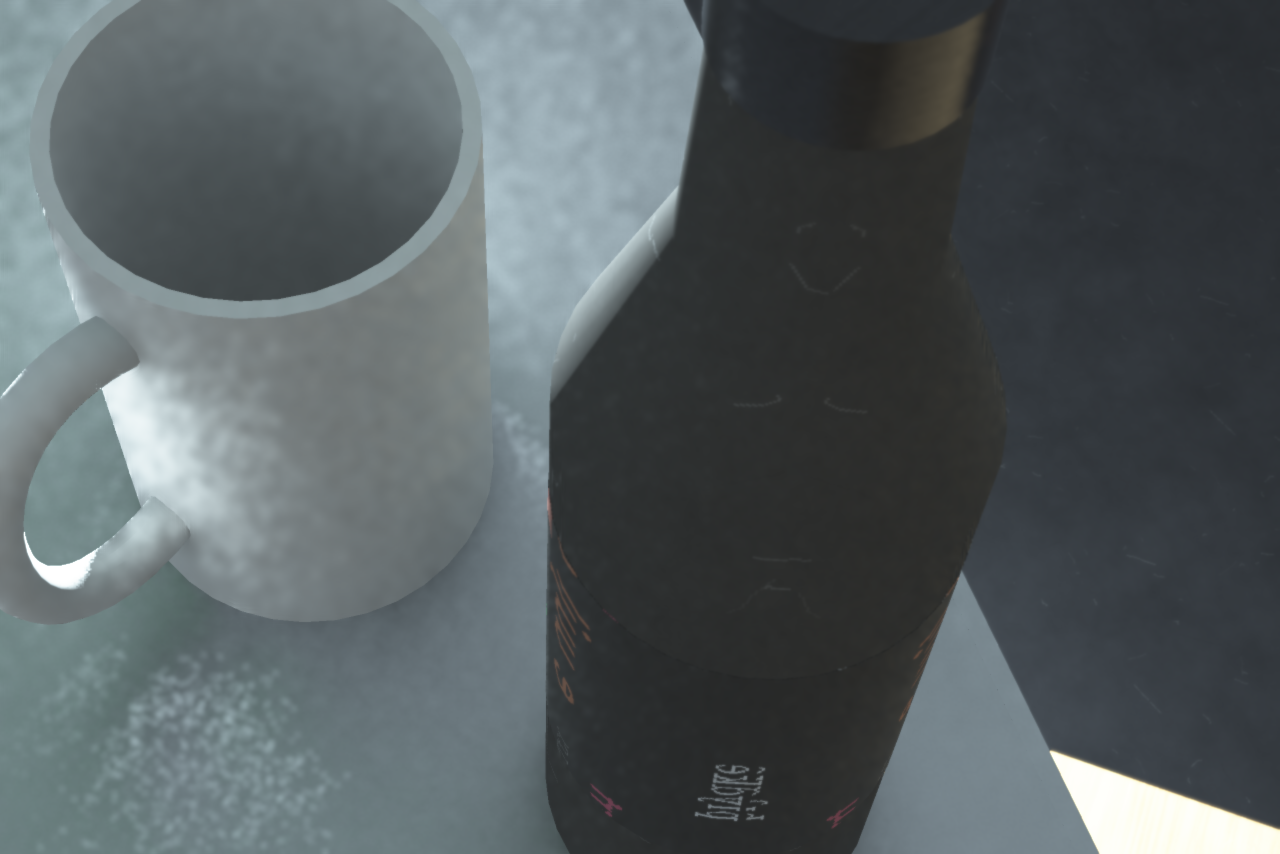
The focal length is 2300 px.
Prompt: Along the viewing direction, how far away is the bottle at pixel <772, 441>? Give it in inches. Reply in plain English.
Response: The scene depth at the bottle at pixel <772, 441> is 10.6 in.

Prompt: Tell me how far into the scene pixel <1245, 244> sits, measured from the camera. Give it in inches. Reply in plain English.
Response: Pixel <1245, 244> sits 74.3 in from the camera.

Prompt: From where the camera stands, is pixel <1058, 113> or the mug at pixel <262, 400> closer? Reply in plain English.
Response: Depth-wise, of pixel <1058, 113> and the mug at pixel <262, 400>, the nearer is the mug at pixel <262, 400>.

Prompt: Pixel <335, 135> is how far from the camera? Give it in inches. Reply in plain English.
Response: The scene depth at pixel <335, 135> is 16.1 in.

